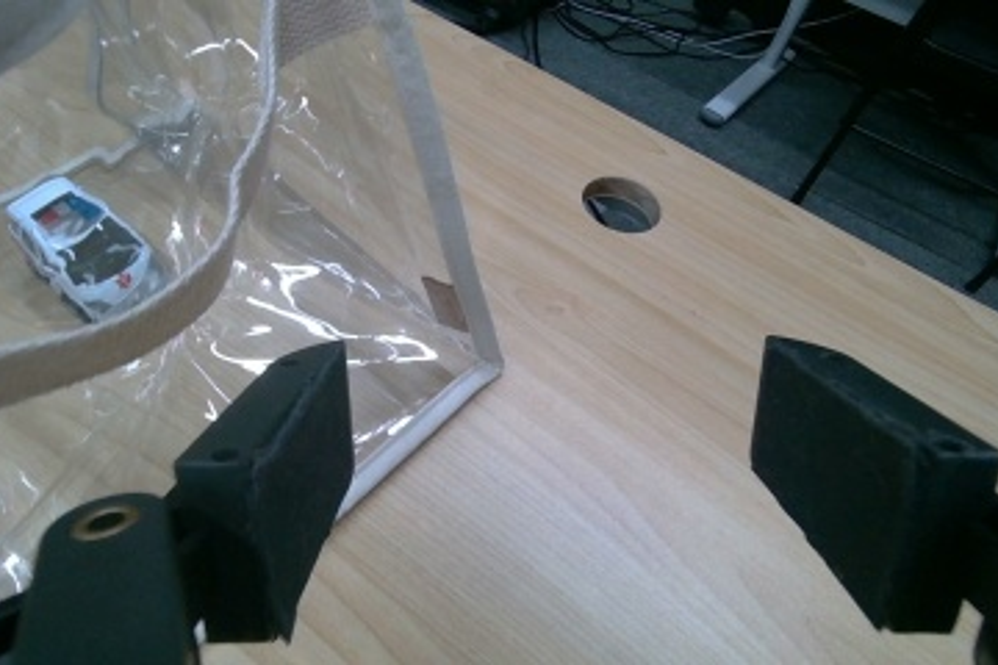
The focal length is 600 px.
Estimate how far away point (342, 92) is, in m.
0.387
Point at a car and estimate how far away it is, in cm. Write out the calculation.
Pixel: (87, 250)
Edges: (48, 279), (113, 215)
Size in pixels = √((113 − 48)² + (279 − 215)²) = 91 px
Actual size ≈ 4.0 cm
Depth = focal length × actual size ÷ size in pixels = 600 × 4.0 ÷ 91 = 26.4 cm
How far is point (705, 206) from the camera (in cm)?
37.4
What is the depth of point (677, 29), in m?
1.763
